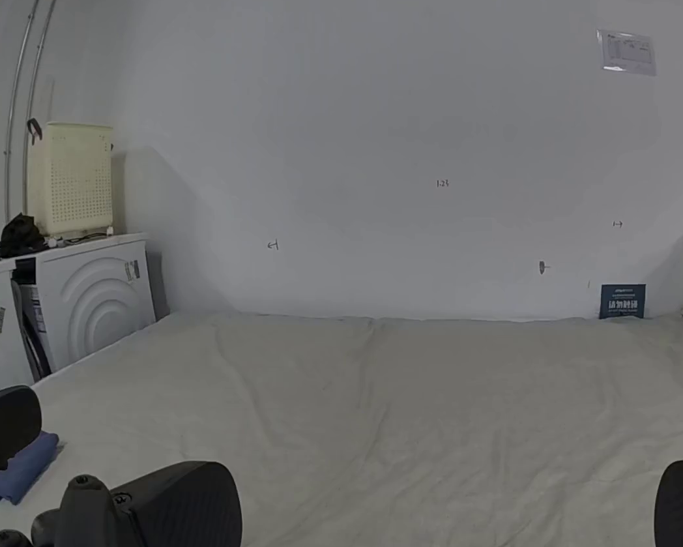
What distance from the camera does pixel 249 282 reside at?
59.10 inches

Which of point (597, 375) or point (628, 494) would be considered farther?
point (597, 375)

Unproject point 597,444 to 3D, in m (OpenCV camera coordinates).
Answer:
(0.386, 0.277, 0.438)

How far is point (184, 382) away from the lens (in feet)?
2.77

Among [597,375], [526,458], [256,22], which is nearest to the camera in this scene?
[526,458]

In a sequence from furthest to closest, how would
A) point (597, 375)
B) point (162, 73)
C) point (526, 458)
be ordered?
point (162, 73)
point (597, 375)
point (526, 458)

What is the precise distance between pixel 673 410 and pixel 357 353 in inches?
29.66

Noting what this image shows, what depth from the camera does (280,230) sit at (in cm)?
141.5

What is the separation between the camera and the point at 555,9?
0.93 m

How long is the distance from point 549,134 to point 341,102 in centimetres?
73.7

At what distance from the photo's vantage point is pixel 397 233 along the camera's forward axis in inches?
49.67

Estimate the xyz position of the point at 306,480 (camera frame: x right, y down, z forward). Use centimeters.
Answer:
(-6.7, 29.9, 49.4)

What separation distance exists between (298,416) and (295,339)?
16.88 inches

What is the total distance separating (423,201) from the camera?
121.3cm

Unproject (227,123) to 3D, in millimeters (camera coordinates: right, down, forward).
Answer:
(-493, -598, 1428)

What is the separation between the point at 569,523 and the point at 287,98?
1477mm

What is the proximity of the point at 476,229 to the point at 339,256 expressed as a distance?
0.49 meters

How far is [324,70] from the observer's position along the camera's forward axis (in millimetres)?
1256

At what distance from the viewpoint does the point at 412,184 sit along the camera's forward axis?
121.6cm

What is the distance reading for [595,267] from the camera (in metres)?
1.04

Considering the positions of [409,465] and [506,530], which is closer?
[506,530]

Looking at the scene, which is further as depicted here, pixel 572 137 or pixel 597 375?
pixel 572 137

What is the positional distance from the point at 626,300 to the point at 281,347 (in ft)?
3.80
